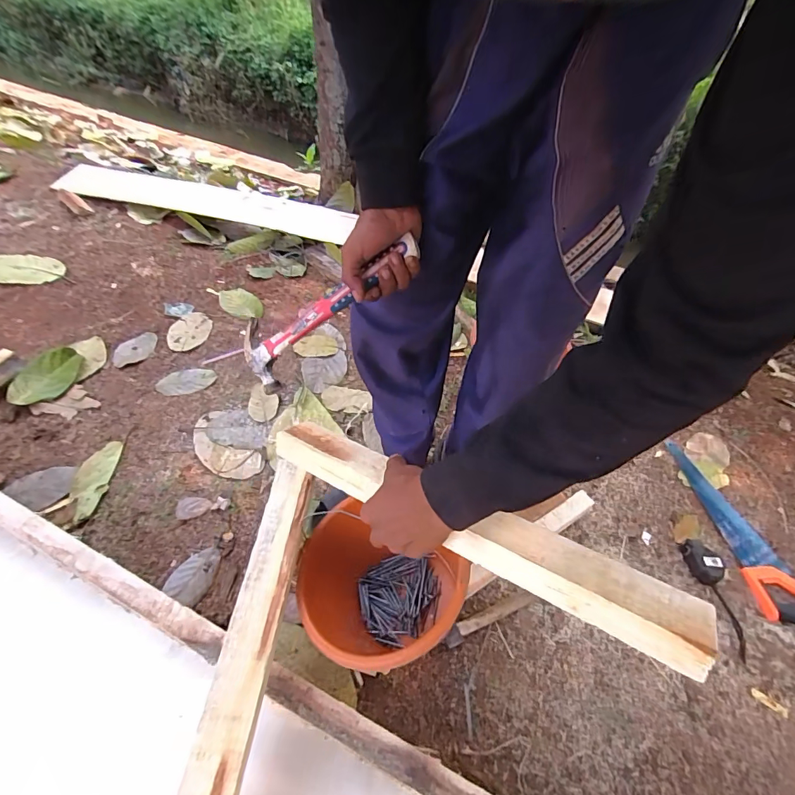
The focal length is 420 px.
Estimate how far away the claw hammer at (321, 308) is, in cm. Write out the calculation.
Edges: (259, 378), (407, 234)
Real size parallel to the image plane ≈ 26.3 cm
Apparent size = √((407 - 259)² + (378 - 234)²) = 206 px
Depth = focal length × real size / apparent size = 420 × 26.3 / 206 = 53.6 cm
